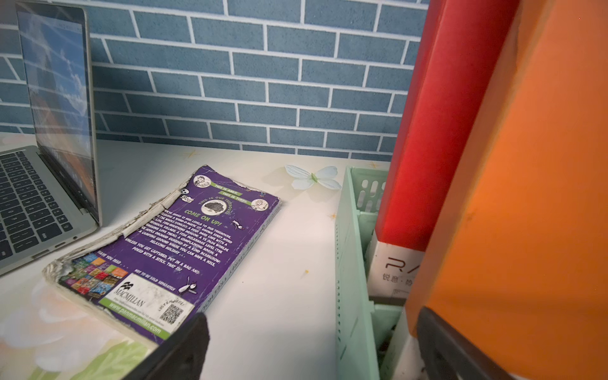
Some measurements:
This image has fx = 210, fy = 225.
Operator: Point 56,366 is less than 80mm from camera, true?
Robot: No
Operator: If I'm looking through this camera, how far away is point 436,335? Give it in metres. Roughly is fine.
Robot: Approx. 0.08m
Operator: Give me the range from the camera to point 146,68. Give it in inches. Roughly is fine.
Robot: Approx. 15in
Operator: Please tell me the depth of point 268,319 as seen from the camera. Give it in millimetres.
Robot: Approx. 196mm
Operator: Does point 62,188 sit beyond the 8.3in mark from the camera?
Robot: Yes
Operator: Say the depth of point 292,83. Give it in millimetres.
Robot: Approx. 399mm
